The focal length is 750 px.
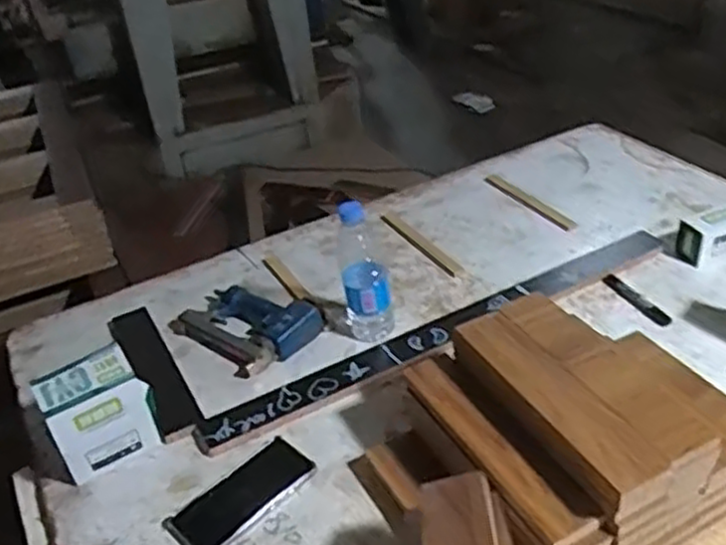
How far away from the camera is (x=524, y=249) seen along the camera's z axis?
1.273 meters

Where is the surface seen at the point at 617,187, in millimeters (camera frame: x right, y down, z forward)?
(474, -159, 1398)

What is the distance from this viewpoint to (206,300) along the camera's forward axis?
1.206m

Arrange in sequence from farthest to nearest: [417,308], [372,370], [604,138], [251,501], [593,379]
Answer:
[604,138] > [417,308] > [372,370] > [251,501] > [593,379]

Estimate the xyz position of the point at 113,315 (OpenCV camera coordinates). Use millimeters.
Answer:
(-396, 69, 1191)

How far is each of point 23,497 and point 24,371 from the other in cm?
24.1

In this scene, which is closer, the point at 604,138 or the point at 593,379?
the point at 593,379

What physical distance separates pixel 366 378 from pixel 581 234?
48.8 centimetres

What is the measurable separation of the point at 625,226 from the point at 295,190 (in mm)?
1794

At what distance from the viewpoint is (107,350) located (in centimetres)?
92.7

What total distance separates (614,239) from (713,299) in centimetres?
19.5

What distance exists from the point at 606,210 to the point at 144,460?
0.872 m

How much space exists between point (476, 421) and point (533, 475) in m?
0.090

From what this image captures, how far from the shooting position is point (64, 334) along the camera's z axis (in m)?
1.156

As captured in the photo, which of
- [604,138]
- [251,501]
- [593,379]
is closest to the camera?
[593,379]

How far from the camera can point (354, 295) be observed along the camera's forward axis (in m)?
1.079

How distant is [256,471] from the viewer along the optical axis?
897 millimetres

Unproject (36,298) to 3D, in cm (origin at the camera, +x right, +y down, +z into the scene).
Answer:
(-64.5, 5.2, 147.9)

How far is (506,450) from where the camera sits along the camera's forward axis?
767mm

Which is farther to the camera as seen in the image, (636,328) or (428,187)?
(428,187)

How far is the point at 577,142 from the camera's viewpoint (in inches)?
61.35

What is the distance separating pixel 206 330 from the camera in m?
1.150

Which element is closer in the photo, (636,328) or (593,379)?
(593,379)
